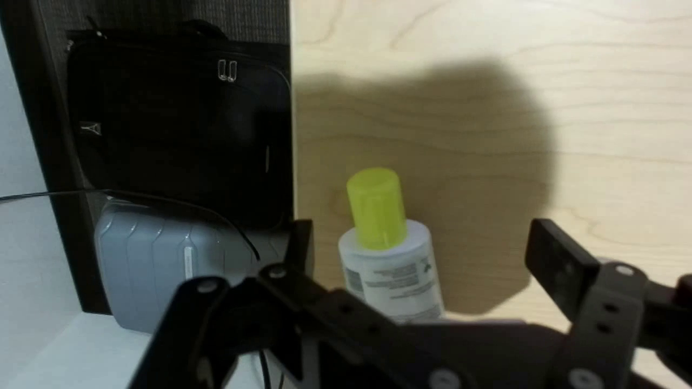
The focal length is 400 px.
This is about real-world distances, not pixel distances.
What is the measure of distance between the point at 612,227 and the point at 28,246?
1.15m

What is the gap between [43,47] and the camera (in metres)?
0.87

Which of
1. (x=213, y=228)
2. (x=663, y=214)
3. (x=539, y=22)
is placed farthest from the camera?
(x=213, y=228)

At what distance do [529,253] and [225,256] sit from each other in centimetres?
79.9

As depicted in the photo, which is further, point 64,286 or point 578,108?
point 64,286

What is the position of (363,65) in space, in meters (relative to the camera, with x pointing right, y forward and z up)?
(0.006, 0.161, 0.053)

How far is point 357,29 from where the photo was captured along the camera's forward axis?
0.16m

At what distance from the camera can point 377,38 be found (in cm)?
15.7

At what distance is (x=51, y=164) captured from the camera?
953mm

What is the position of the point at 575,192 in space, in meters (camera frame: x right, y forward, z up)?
(0.100, 0.174, 0.002)

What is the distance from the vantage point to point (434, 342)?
0.09 metres

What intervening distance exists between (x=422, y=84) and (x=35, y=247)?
43.83 inches

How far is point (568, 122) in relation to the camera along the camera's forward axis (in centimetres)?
16.3

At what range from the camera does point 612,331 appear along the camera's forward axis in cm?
8.5

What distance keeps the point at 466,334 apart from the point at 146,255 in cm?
93.3

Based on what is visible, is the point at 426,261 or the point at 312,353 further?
the point at 426,261

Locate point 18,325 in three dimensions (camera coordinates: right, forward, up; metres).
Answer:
(-0.756, 0.912, -0.299)

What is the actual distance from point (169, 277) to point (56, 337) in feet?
1.34

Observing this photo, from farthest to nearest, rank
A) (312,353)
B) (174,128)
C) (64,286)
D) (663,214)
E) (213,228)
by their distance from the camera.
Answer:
(64,286) → (213,228) → (174,128) → (663,214) → (312,353)

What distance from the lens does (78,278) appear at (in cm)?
108.0

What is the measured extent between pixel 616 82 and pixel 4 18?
1.10 m

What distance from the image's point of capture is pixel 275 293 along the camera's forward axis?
106 mm

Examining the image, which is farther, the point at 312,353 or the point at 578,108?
the point at 578,108
